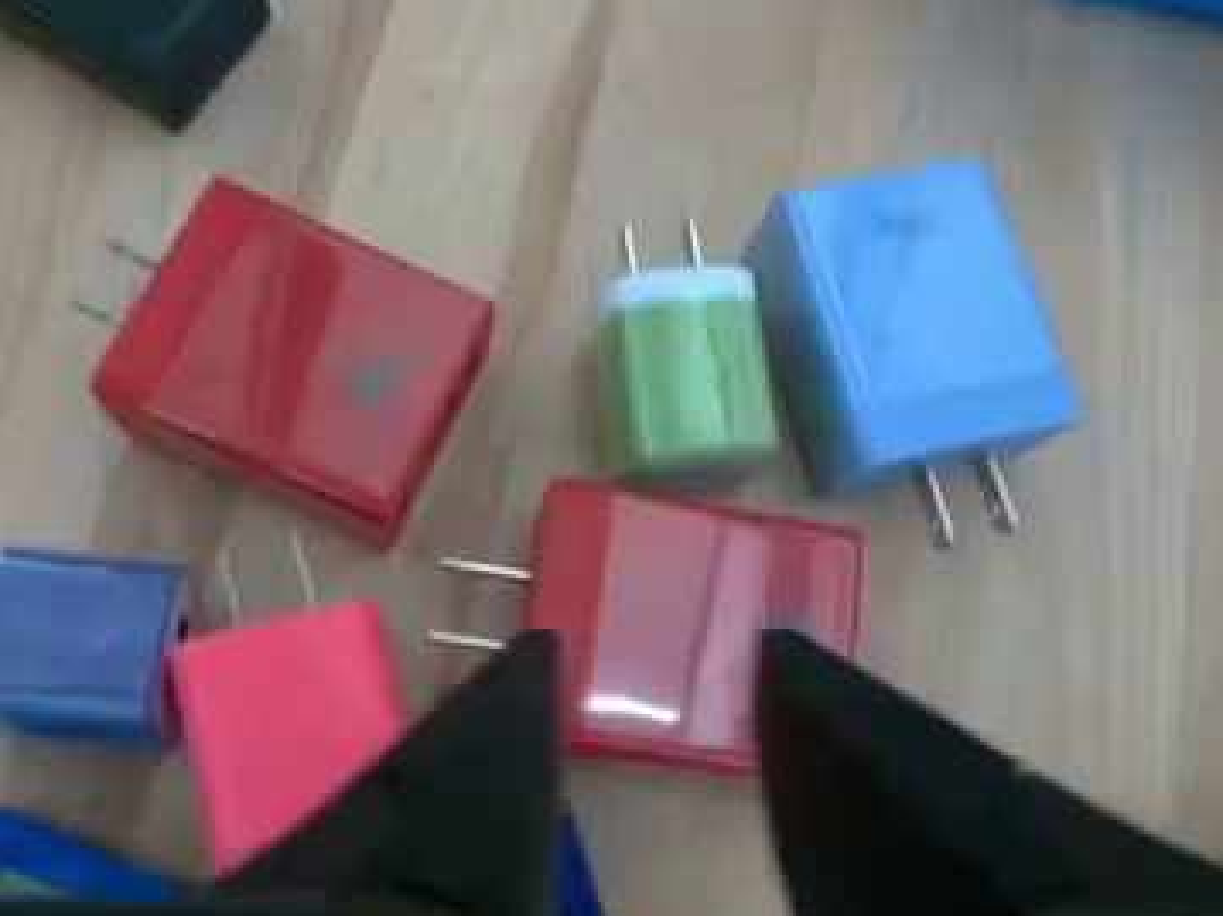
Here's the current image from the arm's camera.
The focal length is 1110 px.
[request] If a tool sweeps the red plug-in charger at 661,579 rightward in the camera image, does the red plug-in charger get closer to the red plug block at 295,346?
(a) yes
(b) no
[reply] b
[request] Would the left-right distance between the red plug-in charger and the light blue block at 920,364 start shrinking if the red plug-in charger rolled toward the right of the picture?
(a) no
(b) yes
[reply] b
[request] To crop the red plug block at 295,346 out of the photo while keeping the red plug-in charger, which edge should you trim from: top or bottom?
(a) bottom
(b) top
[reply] b
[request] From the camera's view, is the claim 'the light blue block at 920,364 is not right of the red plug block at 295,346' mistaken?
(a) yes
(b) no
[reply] a
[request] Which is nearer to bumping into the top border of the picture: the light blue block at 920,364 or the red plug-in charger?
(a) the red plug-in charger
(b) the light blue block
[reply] b
